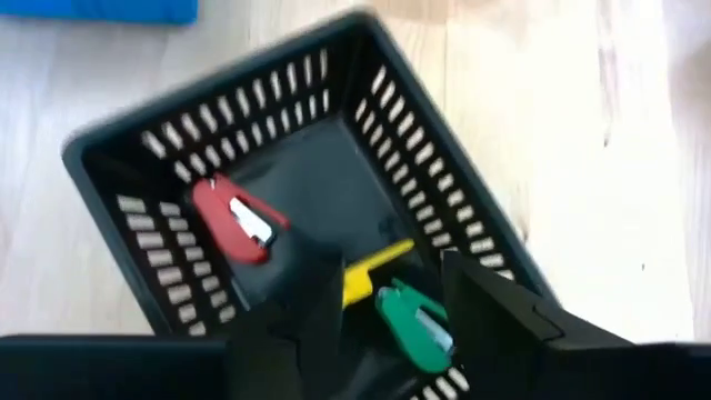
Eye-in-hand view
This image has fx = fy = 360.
To wedge a folded napkin into the gap between the red remover @ (237,218) and the green remover @ (413,326), which side of the green remover @ (413,326) should it go against, from the camera's view: left or right?
left
Which half of the picture (right or left) would you mask so that the red remover @ (237,218) stays visible?
right
A scanner reads this picture one horizontal line at a time, beginning with the top line. Which of the green remover @ (413,326) or the red remover @ (237,218) does it reach first?
the red remover
